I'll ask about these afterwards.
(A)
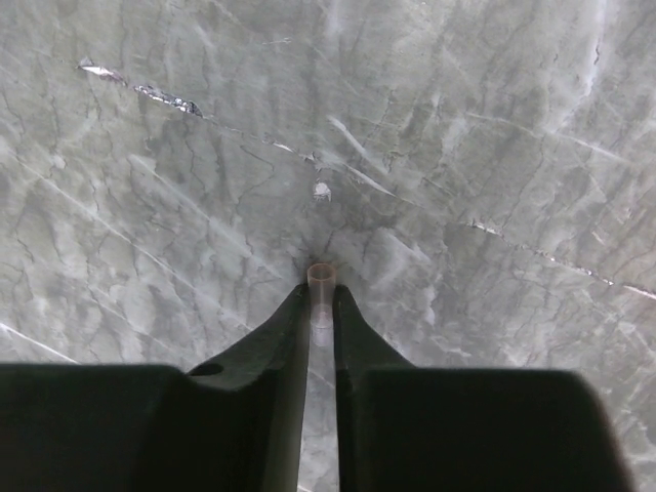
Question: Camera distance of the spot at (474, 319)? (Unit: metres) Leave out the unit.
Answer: 0.154

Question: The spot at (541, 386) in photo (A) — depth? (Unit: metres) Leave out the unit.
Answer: 0.032

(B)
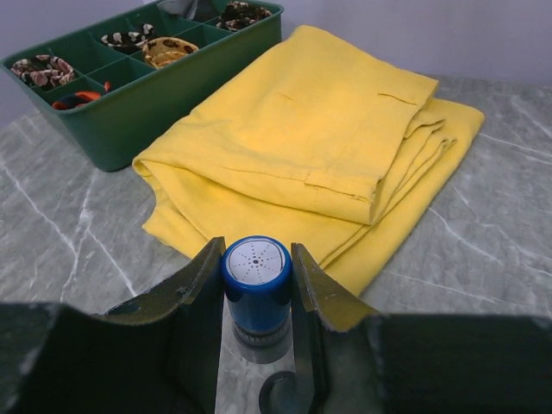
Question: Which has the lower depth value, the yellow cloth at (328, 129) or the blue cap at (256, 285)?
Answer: blue cap

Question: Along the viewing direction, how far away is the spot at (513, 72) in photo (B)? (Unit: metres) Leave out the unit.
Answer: 0.423

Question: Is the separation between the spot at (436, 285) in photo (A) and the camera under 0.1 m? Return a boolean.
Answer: False

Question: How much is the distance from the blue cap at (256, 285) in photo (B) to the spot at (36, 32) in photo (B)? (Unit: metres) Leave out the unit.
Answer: 0.597

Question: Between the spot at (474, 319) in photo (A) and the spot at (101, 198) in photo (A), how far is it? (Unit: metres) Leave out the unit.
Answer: 0.140

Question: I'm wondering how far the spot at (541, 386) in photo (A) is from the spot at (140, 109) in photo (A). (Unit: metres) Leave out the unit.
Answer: 0.124

